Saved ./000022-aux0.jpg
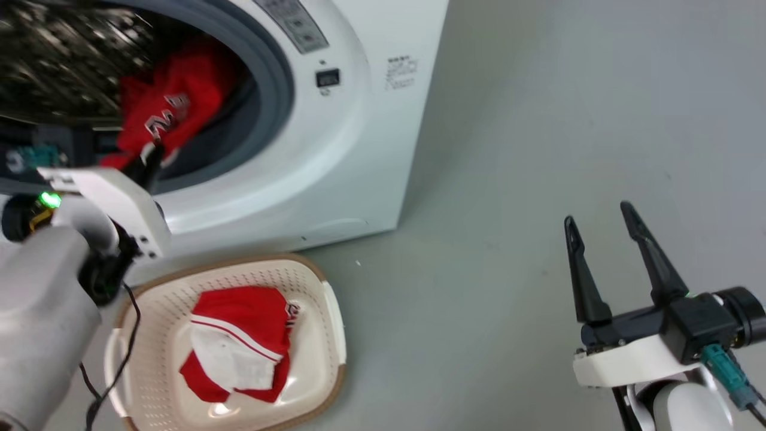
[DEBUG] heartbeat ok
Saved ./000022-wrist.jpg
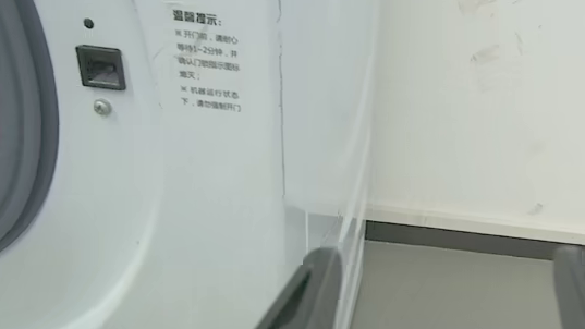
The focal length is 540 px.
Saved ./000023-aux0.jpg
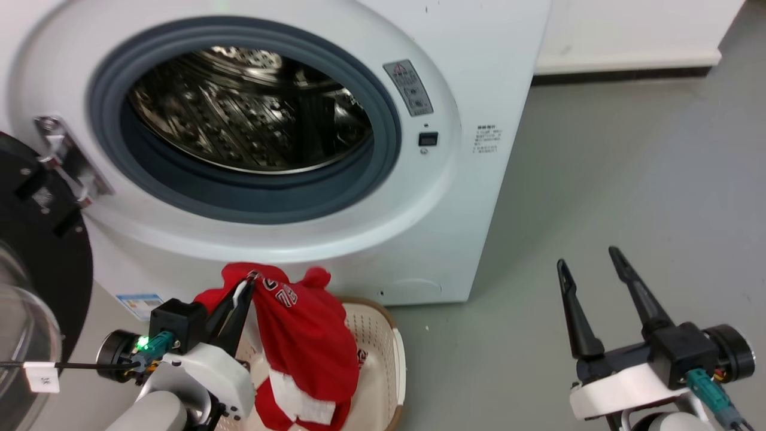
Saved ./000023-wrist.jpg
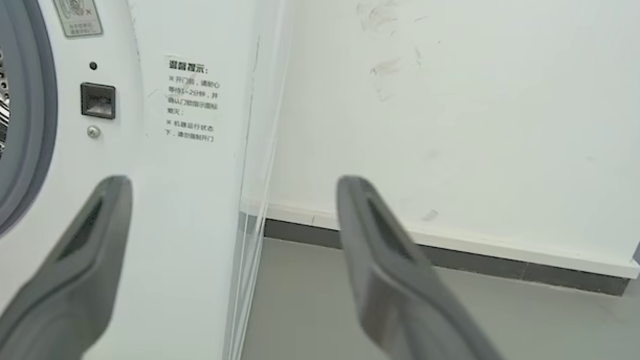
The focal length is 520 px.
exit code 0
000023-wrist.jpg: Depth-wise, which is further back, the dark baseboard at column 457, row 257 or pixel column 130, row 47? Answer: dark baseboard at column 457, row 257
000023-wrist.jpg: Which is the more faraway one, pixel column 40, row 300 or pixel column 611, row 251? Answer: pixel column 611, row 251
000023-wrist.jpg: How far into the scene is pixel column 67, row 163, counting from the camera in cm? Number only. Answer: 33.4
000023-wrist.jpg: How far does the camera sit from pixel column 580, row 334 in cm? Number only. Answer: 96.8
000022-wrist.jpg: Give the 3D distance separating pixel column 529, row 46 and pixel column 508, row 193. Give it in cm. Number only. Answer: 26.0
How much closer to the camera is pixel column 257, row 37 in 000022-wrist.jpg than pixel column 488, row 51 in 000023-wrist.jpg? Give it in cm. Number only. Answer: 61.9
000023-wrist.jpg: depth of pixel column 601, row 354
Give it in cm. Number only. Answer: 93.3
